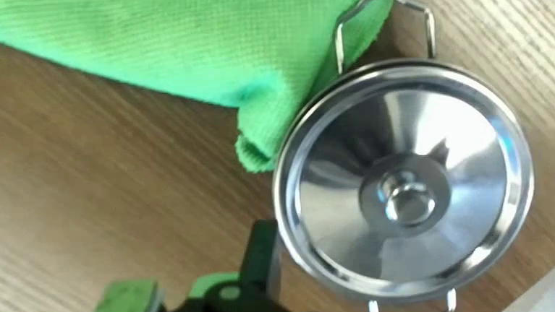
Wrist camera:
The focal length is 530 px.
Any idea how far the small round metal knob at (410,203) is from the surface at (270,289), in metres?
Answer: Approx. 0.074 metres.
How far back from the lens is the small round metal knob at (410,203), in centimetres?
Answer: Approx. 17.9 centimetres.
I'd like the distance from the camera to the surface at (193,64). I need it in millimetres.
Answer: Approx. 194 millimetres.
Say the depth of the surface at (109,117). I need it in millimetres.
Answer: Approx. 226 millimetres.
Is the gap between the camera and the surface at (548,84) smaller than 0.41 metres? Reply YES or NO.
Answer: YES.
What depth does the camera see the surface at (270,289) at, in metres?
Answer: Approx. 0.124 metres.
